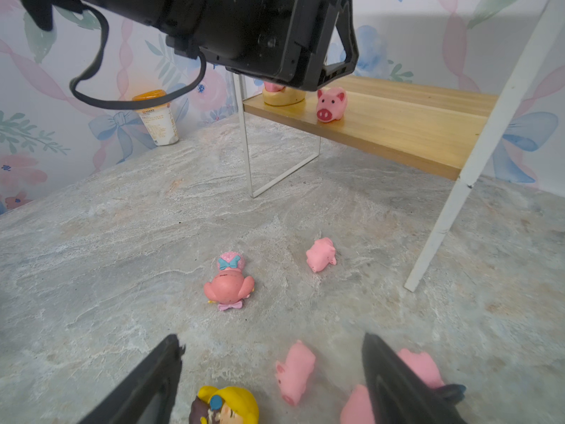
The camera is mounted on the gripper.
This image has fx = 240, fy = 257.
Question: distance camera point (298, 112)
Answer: 30.3 cm

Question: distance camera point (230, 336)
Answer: 26.4 cm

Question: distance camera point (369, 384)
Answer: 9.0 cm

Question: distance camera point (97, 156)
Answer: 58.0 cm

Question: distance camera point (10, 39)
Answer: 41.5 cm

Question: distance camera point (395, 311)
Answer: 27.8 cm

